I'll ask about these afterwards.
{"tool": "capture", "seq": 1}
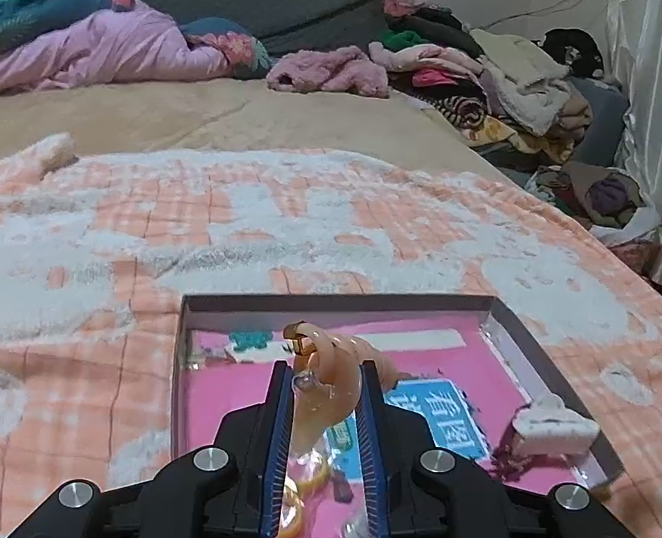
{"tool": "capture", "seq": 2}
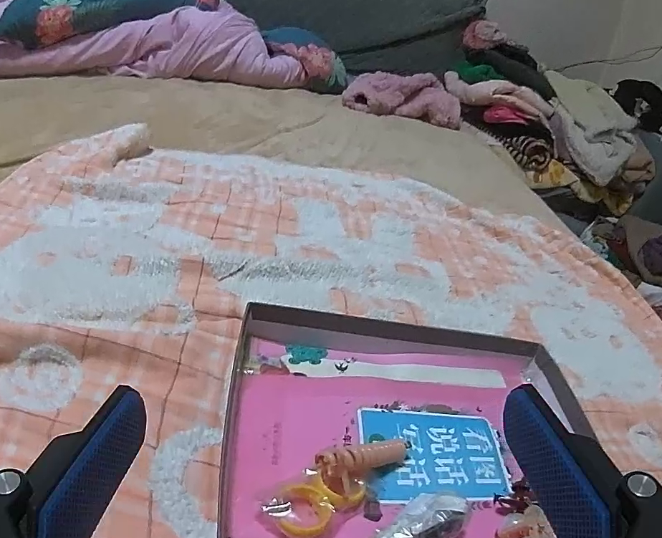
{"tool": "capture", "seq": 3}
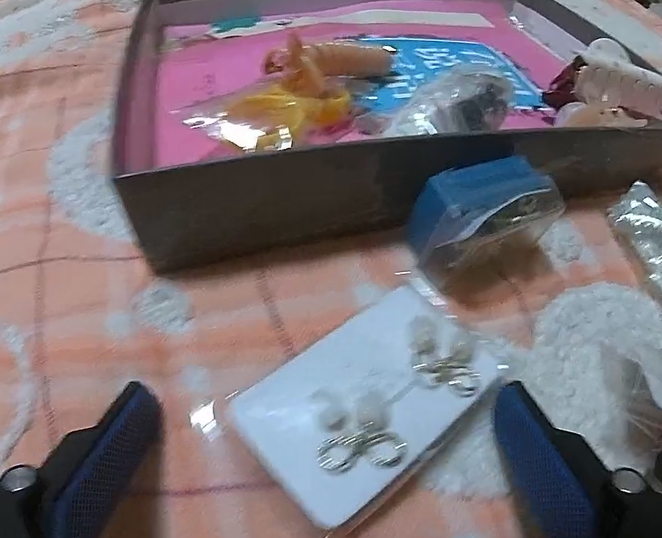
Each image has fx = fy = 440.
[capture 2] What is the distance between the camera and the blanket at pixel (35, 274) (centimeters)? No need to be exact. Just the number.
37
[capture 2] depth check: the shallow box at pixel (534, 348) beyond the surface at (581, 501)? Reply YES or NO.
YES
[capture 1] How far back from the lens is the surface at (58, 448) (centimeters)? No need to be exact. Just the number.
23
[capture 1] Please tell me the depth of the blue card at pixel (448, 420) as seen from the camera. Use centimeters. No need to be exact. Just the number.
32
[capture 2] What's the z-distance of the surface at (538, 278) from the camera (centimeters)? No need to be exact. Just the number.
64
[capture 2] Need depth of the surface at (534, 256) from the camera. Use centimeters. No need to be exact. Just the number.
69
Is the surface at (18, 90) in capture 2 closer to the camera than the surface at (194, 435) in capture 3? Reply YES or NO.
NO
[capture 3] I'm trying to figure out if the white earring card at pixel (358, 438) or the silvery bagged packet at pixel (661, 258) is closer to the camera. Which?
white earring card
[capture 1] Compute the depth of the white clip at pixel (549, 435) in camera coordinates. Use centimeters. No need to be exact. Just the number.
28
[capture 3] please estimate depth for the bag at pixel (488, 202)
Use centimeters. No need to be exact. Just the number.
12
